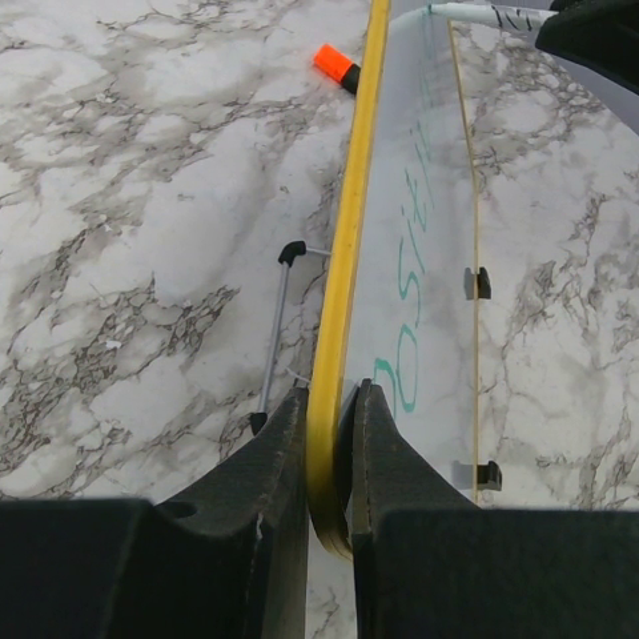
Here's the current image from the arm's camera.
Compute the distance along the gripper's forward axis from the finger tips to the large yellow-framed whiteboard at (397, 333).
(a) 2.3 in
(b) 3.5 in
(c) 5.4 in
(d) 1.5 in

(d)

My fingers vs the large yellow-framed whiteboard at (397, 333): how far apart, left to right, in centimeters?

Right: 1.9 cm.

